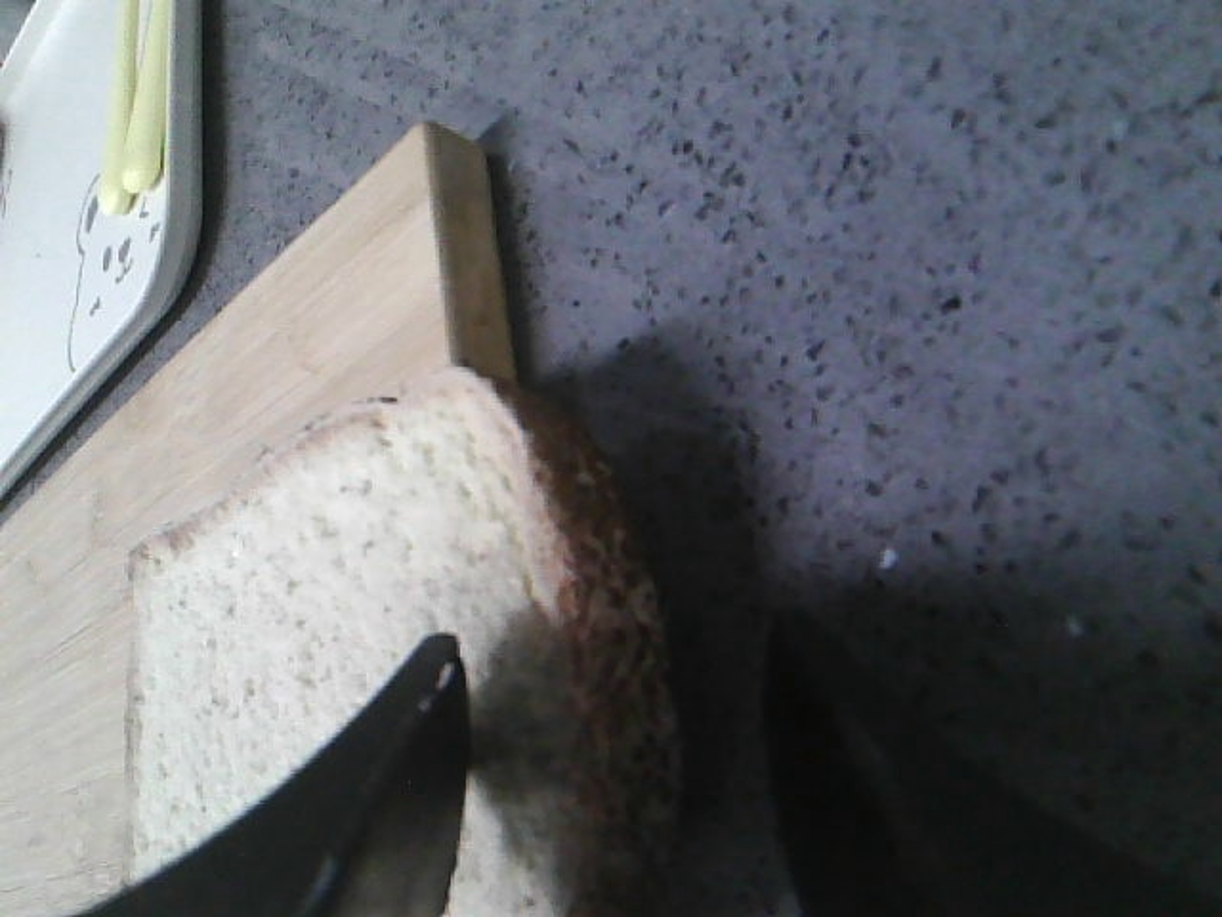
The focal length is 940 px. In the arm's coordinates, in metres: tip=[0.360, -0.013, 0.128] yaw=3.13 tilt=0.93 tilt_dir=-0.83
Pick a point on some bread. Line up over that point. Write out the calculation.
Bread: pixel (455, 511)
Spot straight below the gripper: (629, 694)
Offset right in the image ≈ -0.028 m
Offset up in the image ≈ 0.027 m
Image right, in the arm's axes = (cos(yaw), sin(yaw)) = (cos(3.13), sin(3.13)) = (-1.000, 0.012)
Image up, in the arm's axes = (-sin(yaw), cos(yaw)) = (-0.012, -1.000)
Move = offset right × image right + offset up × image up = -0.028 × (-1.000, 0.012) + 0.027 × (-0.012, -1.000) = (0.028, -0.027) m
New position = tip + move = (0.360, -0.013) + (0.028, -0.027) = (0.388, -0.040) m
Distance to move = √(0.028² + (-0.027)²) = 0.039 m
Lined up before the move (within 0.02 m)? 0.039 ≥ 0.02, so no
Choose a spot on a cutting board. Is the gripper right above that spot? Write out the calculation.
Cutting board: pixel (388, 295)
Spot straight below the gripper: (629, 694)
Offset right in the image ≈ -0.076 m
Offset up in the image ≈ 0.081 m
Image right, in the arm's axes = (cos(yaw), sin(yaw)) = (cos(3.13), sin(3.13)) = (-1.000, 0.012)
Image up, in the arm's axes = (-sin(yaw), cos(yaw)) = (-0.012, -1.000)
Move = offset right × image right + offset up × image up = -0.076 × (-1.000, 0.012) + 0.081 × (-0.012, -1.000) = (0.075, -0.082) m
New position = tip + move = (0.360, -0.013) + (0.075, -0.082) = (0.435, -0.095) m
Distance to move = √(0.075² + (-0.082)²) = 0.111 m
Lined up (within 0.02 m)? 0.111 ≥ 0.02, so no
